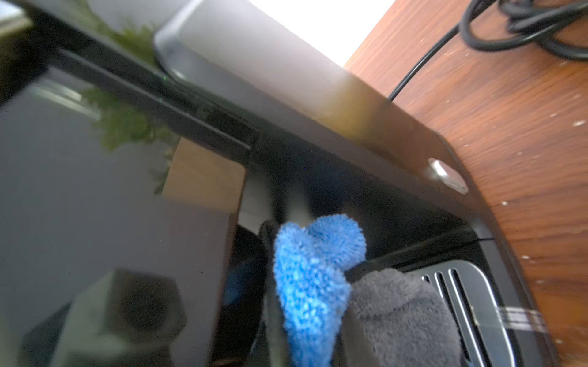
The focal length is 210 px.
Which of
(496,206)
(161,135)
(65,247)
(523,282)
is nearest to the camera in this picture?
(65,247)

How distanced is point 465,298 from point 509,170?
8.4 centimetres

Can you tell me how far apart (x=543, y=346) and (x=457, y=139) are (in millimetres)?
132

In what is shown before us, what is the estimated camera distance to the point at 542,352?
0.094 metres

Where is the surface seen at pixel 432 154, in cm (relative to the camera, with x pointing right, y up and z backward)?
(9.2, 2.0, -14.7)

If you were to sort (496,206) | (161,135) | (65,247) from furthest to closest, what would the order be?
(496,206)
(161,135)
(65,247)

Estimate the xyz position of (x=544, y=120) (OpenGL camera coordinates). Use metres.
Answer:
(0.150, 0.038, -0.127)

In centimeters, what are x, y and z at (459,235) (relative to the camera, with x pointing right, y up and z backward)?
(9.9, -3.0, -13.0)

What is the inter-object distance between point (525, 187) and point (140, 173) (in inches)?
7.82

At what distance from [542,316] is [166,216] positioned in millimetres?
179

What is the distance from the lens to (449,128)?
0.591 feet

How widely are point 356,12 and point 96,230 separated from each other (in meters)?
0.452

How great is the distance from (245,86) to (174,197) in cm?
4.9

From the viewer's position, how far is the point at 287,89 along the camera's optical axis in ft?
0.325

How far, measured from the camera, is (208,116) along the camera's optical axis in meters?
0.081

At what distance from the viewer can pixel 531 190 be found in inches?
4.87

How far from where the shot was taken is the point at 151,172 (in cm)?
6.6

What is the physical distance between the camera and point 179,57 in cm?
7.5

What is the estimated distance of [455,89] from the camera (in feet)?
0.607

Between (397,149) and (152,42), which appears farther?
(397,149)

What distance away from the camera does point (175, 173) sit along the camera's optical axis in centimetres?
7.0

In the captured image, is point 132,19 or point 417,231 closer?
point 132,19
